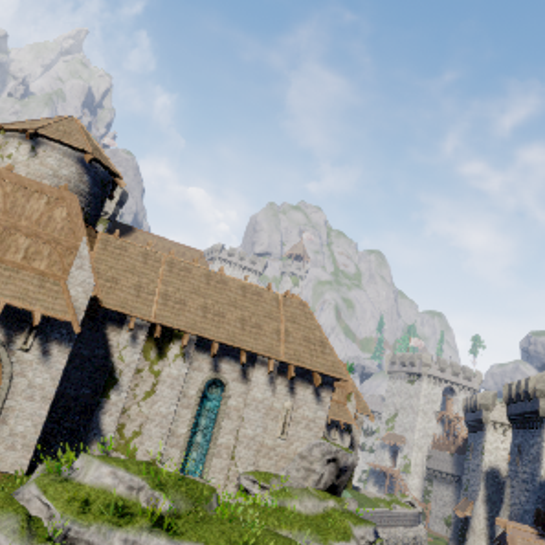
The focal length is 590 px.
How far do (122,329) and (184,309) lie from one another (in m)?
2.69

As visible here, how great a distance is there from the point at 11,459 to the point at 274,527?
8.48 metres

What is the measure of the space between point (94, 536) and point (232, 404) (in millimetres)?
11613

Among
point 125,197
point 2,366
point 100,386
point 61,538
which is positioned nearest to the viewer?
point 61,538

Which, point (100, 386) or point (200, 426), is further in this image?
point (200, 426)

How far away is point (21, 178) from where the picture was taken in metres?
20.5

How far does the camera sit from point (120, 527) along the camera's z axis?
1481cm

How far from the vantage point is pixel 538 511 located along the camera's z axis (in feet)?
122

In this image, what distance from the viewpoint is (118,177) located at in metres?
26.5

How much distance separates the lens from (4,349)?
19597mm

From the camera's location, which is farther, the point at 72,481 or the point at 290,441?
the point at 290,441

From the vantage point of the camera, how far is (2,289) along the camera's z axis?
1947 centimetres

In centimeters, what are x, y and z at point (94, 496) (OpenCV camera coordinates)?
(-442, 543, 1567)

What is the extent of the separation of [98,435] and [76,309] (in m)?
5.49

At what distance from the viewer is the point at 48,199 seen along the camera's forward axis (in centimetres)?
2086

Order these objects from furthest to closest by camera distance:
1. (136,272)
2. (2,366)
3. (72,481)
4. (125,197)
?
(125,197) → (136,272) → (2,366) → (72,481)

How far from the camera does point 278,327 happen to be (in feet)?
90.1

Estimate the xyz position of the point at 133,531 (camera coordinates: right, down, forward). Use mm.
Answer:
(-3255, 5925, 14858)

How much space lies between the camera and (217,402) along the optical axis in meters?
25.9

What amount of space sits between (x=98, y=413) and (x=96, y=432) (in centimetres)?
65

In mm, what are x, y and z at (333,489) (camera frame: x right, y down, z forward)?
(2354, 8128, 24017)

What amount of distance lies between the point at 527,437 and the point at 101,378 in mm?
41312

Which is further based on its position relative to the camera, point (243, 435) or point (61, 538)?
point (243, 435)
